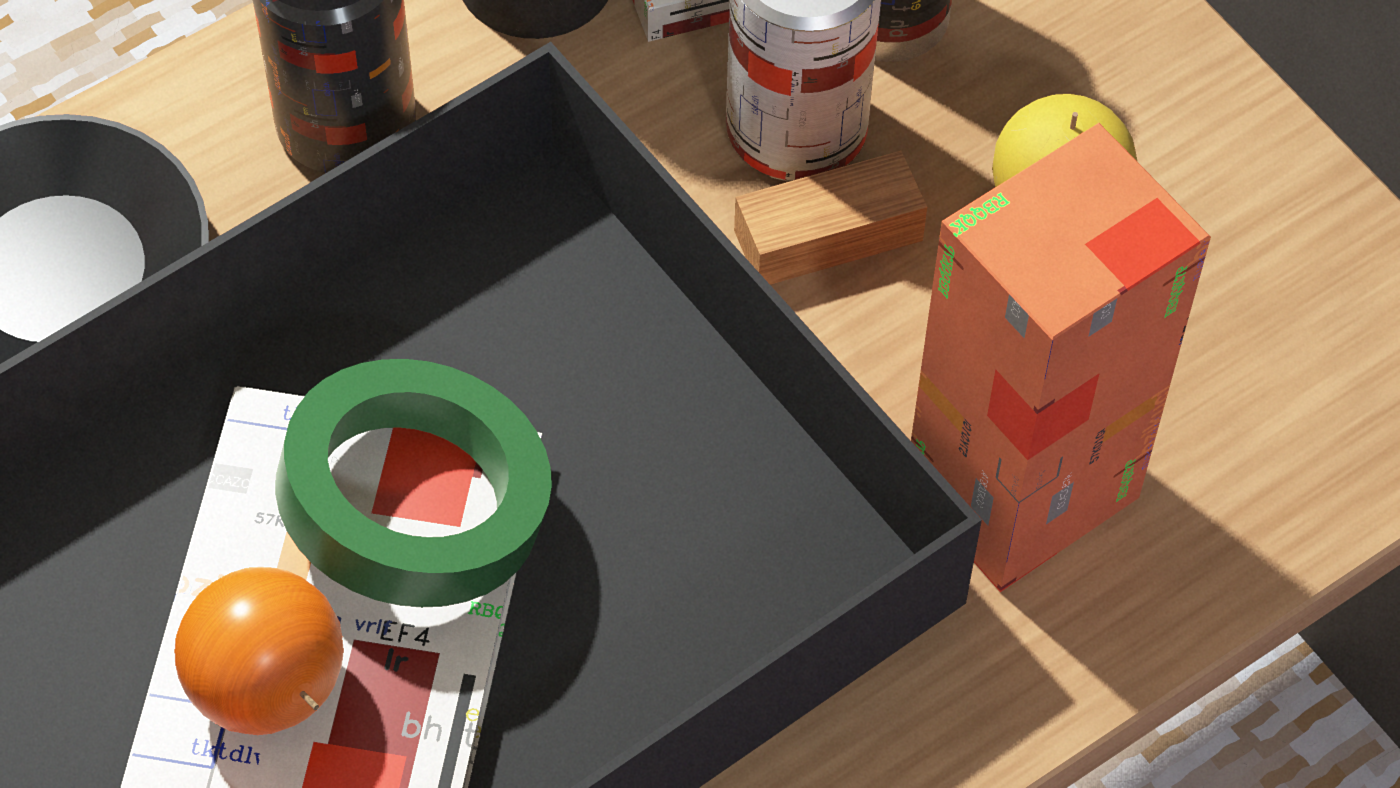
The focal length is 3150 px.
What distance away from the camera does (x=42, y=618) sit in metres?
1.329

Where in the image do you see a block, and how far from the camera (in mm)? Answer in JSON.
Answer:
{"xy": [830, 218], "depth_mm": 1408}

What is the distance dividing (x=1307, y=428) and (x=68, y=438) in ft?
1.782

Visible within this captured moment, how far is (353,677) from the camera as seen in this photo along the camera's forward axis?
129.8 cm

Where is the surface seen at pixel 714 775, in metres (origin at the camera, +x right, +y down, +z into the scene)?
(0.006, 0.157, 1.298)

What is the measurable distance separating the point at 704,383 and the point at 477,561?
163mm

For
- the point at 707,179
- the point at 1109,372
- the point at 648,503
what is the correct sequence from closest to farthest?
the point at 1109,372
the point at 648,503
the point at 707,179

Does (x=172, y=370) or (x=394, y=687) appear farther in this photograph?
(x=172, y=370)

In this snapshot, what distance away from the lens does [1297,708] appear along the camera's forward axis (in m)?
2.110

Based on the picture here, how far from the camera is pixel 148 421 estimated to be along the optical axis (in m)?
1.379

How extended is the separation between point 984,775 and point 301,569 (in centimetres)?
29.8

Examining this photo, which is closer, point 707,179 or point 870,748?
point 870,748

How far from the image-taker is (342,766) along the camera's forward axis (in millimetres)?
1277

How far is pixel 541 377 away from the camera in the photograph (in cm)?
139.3

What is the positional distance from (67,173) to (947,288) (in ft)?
1.460

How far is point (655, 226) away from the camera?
140.0 centimetres

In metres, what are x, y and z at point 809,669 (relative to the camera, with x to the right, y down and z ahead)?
(0.044, 0.112, 1.277)

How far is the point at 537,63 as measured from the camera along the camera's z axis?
4.580ft
